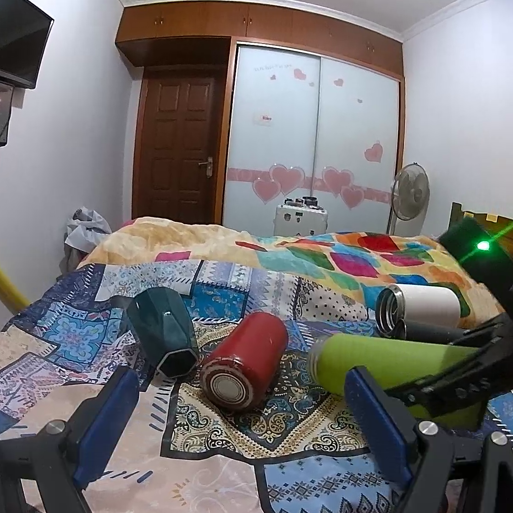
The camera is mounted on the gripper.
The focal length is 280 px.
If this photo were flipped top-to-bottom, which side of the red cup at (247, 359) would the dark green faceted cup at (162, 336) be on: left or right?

left

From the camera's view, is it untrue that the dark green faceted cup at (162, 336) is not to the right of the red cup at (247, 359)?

no

